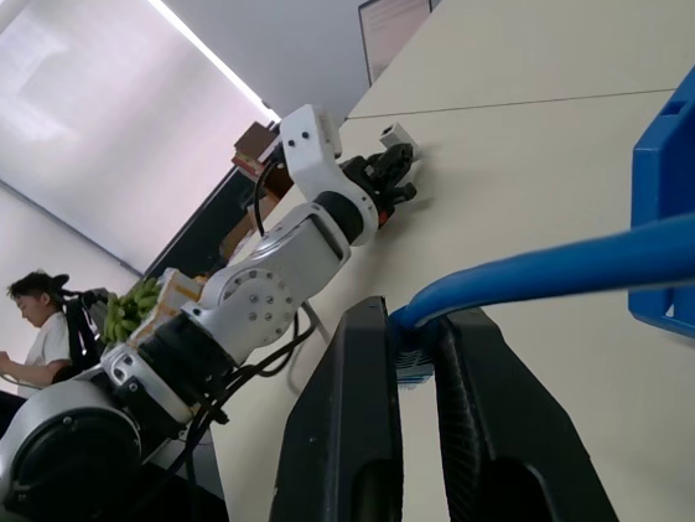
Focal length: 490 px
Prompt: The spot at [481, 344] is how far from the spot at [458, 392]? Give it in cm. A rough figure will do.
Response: around 1 cm

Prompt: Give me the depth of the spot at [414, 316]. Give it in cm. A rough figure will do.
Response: around 8 cm

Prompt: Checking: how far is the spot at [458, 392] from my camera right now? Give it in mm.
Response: around 68 mm

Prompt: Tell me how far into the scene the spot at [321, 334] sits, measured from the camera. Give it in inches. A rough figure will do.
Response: around 16 in

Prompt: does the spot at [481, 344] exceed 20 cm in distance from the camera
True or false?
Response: false

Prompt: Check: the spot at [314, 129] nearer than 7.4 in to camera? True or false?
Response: false

